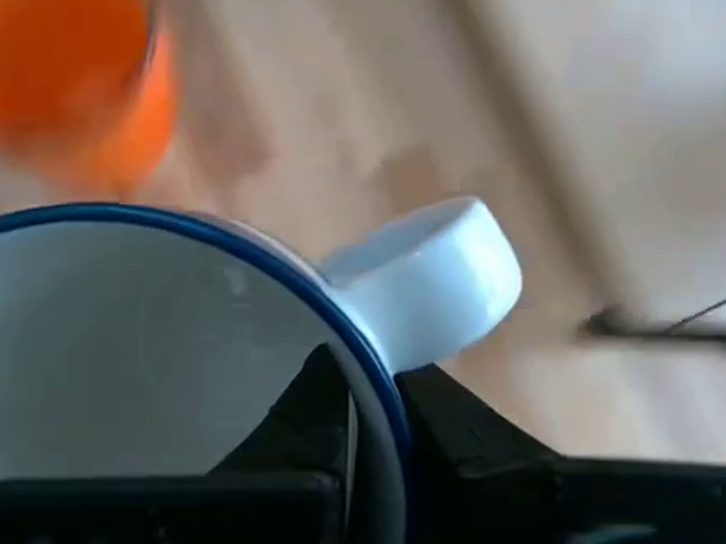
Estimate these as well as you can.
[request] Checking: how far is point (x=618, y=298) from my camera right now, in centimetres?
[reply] 26.0cm
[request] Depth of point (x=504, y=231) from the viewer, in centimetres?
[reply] 30.3cm
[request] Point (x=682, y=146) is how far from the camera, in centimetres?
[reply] 27.8cm
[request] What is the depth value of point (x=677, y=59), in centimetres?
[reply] 28.5cm
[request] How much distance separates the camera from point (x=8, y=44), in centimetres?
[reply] 20.2cm
